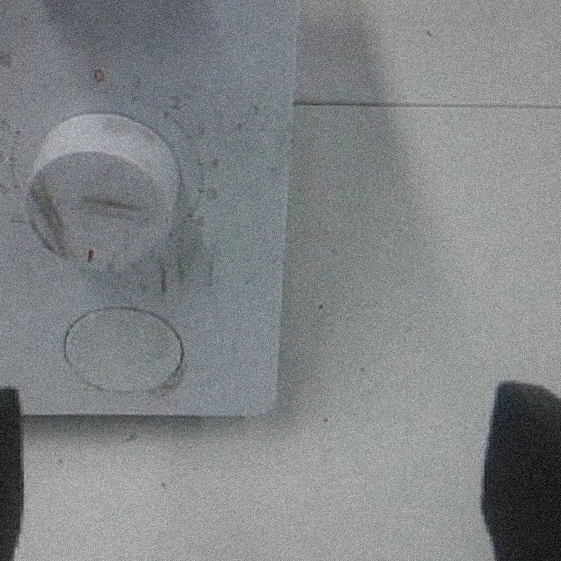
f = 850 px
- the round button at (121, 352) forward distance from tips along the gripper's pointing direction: 12.6 centimetres.
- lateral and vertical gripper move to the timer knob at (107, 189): 3.4 centimetres left / 0.7 centimetres up.
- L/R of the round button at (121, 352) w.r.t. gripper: Left.
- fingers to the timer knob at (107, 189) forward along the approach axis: 9.5 centimetres.
